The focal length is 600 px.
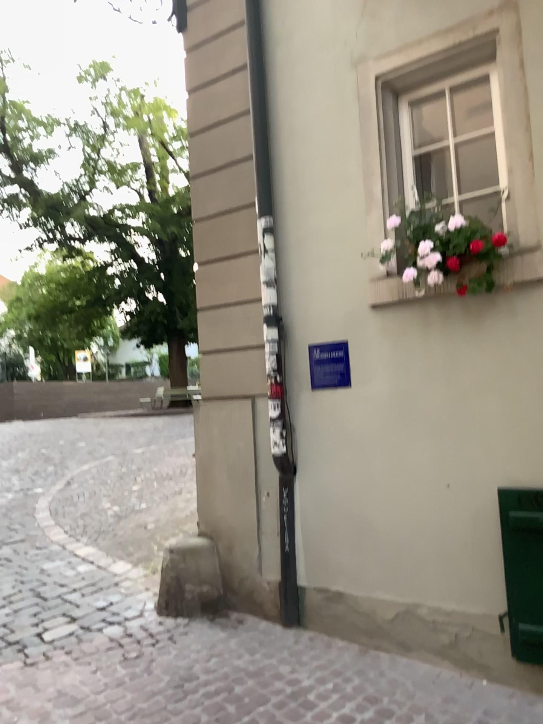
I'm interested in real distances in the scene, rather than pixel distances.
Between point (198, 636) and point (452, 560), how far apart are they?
1.55 meters

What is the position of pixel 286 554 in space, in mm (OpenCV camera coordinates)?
(81, 1205, 3742)

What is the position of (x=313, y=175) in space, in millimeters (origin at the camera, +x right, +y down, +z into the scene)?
(256, -1142, 3736)

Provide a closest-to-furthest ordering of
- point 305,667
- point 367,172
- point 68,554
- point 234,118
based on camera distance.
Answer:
point 305,667
point 367,172
point 234,118
point 68,554

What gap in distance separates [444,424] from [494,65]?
1.91 metres

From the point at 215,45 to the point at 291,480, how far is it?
298 cm

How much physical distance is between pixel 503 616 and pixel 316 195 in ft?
8.37

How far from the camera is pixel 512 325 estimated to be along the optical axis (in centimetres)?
304

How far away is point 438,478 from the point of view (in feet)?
10.6

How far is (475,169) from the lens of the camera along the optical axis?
10.9ft

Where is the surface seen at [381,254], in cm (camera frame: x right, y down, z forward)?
(63, -60, 346)

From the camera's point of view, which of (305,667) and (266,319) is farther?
(266,319)

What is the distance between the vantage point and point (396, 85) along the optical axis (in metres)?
3.59

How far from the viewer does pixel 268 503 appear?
12.6 ft

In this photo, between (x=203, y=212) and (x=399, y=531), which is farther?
(x=203, y=212)

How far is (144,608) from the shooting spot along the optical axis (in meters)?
3.94

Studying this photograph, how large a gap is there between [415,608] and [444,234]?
1992 millimetres

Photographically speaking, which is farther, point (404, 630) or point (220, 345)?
point (220, 345)

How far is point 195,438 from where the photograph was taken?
418cm

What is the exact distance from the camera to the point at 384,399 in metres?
3.42

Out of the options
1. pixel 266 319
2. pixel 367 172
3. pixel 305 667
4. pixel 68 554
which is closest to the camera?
pixel 305 667

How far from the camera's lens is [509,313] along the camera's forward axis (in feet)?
10.0

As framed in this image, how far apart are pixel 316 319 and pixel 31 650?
252cm
